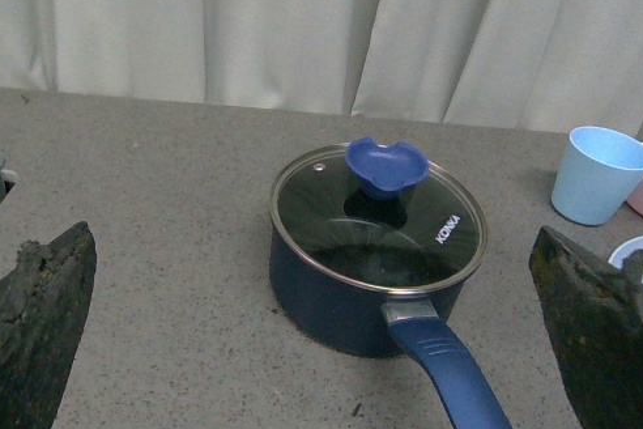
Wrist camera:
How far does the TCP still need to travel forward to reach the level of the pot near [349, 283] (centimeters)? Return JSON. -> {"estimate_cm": 17.7}
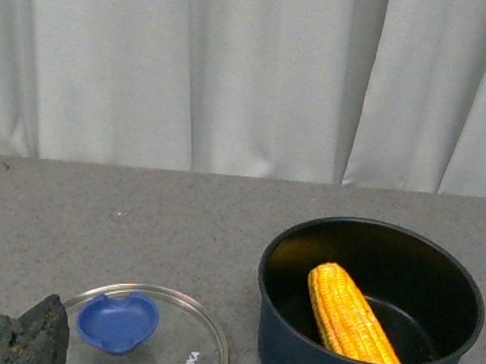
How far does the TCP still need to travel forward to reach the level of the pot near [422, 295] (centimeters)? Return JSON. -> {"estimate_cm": 30.3}
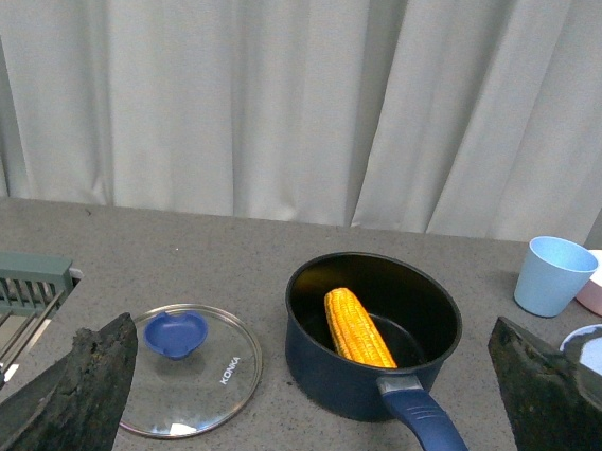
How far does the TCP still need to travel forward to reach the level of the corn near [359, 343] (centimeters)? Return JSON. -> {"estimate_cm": 22.2}
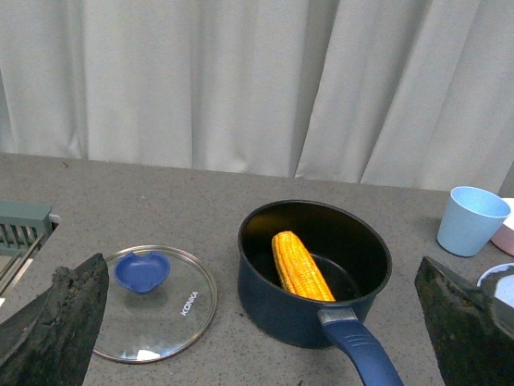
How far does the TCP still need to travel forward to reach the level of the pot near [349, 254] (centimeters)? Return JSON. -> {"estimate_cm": 30.3}
